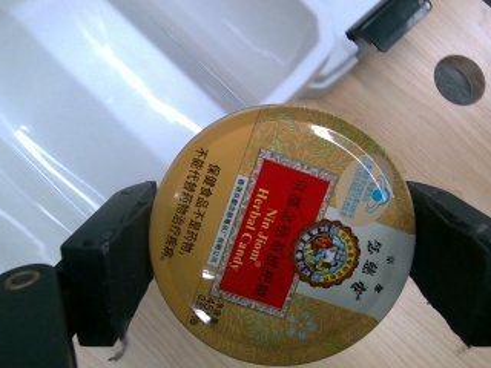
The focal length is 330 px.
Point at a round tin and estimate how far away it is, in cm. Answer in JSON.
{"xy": [281, 236], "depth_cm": 7.3}
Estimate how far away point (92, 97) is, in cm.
25.9
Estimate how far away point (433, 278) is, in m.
0.079
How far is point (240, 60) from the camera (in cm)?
27.7
